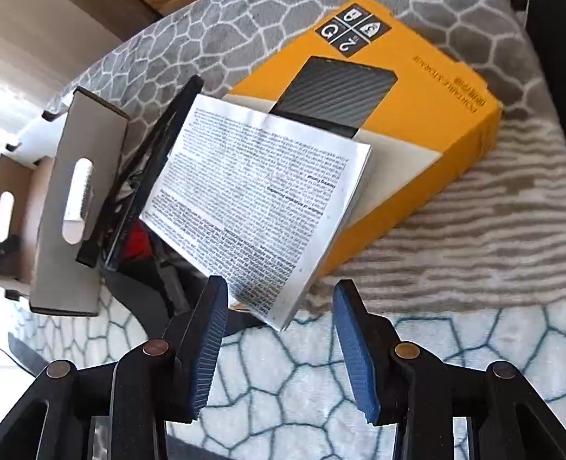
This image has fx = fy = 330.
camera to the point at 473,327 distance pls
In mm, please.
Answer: about 128 mm
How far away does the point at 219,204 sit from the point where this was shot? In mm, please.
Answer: about 144 mm
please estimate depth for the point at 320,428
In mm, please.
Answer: about 147 mm
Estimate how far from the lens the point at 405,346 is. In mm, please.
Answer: about 81 mm
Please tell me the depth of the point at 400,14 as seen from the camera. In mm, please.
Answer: about 174 mm
